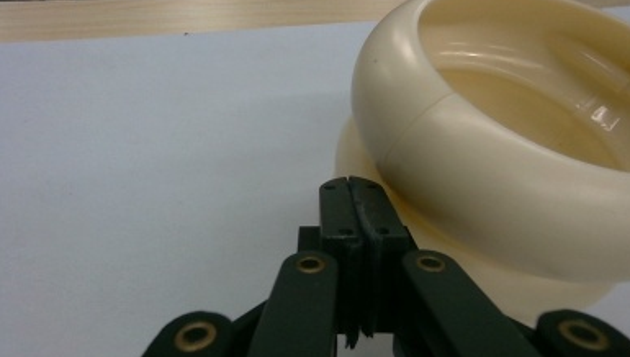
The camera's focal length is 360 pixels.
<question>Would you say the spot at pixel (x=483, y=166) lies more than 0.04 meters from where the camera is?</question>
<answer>yep</answer>
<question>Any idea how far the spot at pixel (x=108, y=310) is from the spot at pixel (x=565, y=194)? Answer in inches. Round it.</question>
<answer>6 inches</answer>
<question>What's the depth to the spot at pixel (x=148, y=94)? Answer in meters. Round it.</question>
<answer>0.21 meters</answer>
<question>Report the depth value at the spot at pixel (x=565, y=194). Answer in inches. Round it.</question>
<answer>3 inches</answer>
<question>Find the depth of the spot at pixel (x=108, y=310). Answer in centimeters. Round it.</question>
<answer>13 centimeters</answer>
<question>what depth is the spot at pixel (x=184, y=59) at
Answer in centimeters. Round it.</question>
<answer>23 centimeters</answer>
